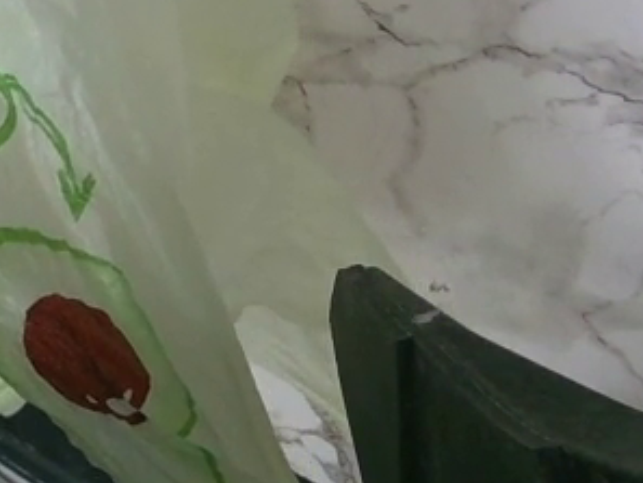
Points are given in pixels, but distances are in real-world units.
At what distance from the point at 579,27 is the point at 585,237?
0.235 feet

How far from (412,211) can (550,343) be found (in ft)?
0.222

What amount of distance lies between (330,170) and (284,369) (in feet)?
0.285

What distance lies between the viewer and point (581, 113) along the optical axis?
0.299m

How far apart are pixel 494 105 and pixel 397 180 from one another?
4.5 centimetres

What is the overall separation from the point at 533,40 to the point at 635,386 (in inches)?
4.96

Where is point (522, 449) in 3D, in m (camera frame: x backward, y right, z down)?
(-0.075, 0.016, 0.017)

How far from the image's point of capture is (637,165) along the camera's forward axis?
0.299 m

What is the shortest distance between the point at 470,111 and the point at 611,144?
0.047 m

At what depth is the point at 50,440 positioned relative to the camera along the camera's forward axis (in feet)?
1.399

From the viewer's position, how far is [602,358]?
32.2cm

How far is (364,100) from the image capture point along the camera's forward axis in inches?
12.63

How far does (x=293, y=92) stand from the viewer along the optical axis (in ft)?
1.076

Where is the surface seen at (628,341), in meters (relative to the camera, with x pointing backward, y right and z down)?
(-0.317, 0.104, 0.034)

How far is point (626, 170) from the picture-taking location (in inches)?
11.82

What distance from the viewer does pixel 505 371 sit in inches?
3.90

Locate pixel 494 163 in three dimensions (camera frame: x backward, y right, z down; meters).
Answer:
(-0.313, 0.060, -0.028)

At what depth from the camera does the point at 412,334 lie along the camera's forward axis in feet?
0.360
